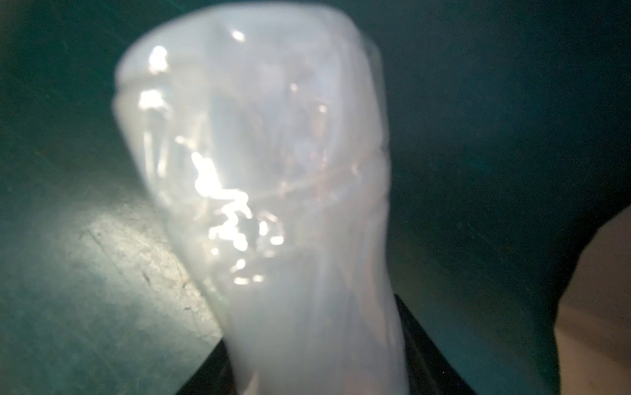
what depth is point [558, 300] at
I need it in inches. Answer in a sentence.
In camera coordinates, point [558, 300] has a depth of 4.3 inches.
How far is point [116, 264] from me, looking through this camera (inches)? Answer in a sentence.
Point [116, 264] is at a depth of 4.0 inches.
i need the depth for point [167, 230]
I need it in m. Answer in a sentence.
The camera sees point [167, 230] at a depth of 0.104 meters.
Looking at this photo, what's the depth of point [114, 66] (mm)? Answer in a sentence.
In this image, the depth of point [114, 66] is roughly 92 millimeters.
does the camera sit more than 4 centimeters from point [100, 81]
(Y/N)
Y
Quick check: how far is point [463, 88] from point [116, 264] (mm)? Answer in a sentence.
The distance separating point [463, 88] and point [116, 264] is roughly 174 millimeters.
